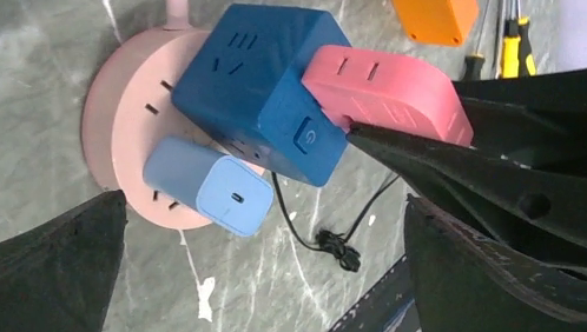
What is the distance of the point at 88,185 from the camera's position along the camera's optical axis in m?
0.245

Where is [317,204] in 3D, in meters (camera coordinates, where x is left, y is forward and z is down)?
(-0.018, 0.384, 0.028)

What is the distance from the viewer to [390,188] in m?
0.456

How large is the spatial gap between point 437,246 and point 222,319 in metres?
0.255

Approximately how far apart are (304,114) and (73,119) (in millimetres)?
108

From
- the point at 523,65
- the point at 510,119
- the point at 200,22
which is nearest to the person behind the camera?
the point at 510,119

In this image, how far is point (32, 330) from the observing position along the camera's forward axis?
93mm

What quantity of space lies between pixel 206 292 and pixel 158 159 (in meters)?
0.129

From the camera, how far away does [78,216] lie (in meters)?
0.118

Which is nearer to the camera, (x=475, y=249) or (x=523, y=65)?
(x=475, y=249)

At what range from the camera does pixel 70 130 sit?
0.231 metres

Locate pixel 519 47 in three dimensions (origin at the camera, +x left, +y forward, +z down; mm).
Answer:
(-241, 542, -127)

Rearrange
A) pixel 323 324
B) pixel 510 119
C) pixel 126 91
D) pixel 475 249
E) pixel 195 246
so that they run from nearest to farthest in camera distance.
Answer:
pixel 475 249, pixel 510 119, pixel 126 91, pixel 195 246, pixel 323 324

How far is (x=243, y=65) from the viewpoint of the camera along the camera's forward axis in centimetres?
21.2

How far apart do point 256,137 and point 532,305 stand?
140mm

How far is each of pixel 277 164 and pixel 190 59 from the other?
6.4cm

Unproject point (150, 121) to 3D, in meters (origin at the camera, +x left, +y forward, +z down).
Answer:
(0.065, 0.227, -0.020)

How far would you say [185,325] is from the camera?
1.047ft

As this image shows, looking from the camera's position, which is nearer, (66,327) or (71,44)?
(66,327)

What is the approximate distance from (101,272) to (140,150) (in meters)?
0.106

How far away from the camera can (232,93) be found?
0.208 meters

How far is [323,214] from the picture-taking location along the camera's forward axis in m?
0.392
